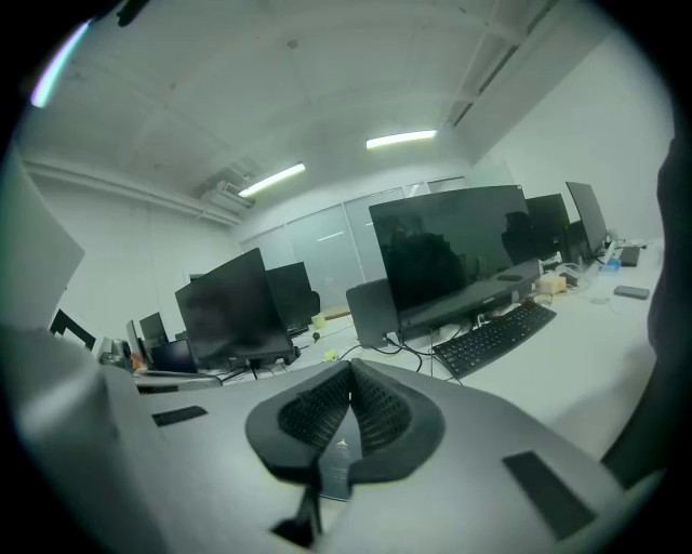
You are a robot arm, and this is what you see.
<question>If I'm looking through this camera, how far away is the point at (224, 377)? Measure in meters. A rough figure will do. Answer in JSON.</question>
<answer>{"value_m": 0.6}</answer>
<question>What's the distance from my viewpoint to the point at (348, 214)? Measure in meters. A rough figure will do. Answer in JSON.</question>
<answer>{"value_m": 3.1}</answer>
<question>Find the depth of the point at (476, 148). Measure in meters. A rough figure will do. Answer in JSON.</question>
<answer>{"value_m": 2.6}</answer>
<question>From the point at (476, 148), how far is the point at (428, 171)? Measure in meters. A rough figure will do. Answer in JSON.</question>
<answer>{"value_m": 1.4}</answer>
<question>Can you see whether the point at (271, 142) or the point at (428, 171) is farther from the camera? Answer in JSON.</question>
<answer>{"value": "point at (428, 171)"}</answer>
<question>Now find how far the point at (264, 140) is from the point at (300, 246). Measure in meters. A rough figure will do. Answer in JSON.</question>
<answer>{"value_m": 2.1}</answer>
